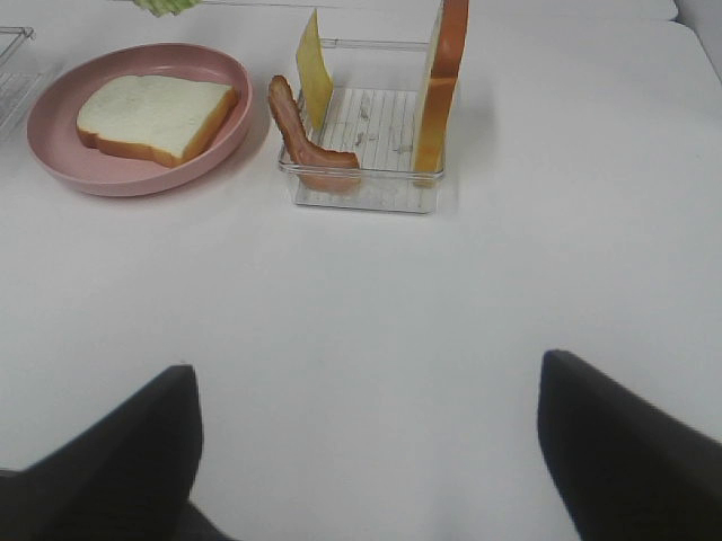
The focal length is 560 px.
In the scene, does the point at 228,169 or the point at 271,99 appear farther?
the point at 228,169

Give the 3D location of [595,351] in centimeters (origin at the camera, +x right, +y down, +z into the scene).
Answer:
(15.7, 6.8, 38.3)

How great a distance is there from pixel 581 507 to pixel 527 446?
257 millimetres

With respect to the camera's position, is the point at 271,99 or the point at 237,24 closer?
the point at 271,99

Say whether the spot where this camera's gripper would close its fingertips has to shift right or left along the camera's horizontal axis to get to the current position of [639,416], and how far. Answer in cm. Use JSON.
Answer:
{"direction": "right", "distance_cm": 4.3}

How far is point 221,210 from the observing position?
47.6cm

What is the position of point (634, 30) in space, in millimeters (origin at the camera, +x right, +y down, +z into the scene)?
(304, -245, 635)

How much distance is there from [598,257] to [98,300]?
0.377 meters

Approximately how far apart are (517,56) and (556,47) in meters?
0.047

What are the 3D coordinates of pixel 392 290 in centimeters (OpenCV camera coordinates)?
(2.3, 3.0, 41.9)

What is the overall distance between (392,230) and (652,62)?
0.361 m

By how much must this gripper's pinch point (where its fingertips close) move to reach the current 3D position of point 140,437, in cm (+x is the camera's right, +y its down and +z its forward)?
(-3.5, -0.2, -3.1)

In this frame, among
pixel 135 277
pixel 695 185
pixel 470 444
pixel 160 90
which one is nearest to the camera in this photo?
pixel 470 444

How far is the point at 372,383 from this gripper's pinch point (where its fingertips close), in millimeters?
257

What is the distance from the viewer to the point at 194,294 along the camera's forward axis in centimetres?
42.1

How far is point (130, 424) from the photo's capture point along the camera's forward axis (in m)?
0.090

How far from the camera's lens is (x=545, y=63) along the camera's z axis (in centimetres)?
59.9

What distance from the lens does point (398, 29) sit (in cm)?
65.1

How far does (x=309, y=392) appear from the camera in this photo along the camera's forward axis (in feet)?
1.208

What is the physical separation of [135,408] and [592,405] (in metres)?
0.077

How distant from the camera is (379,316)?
405mm

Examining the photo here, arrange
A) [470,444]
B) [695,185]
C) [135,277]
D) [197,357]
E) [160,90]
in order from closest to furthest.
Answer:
[470,444] < [197,357] < [135,277] < [695,185] < [160,90]

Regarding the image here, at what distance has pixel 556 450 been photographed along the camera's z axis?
112mm

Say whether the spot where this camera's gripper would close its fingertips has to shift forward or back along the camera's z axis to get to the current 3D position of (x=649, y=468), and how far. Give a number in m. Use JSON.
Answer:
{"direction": "back", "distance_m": 0.039}

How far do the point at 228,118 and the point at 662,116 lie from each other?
0.412 meters

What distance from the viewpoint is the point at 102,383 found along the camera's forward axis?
37.7 centimetres

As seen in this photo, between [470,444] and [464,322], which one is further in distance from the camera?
[464,322]
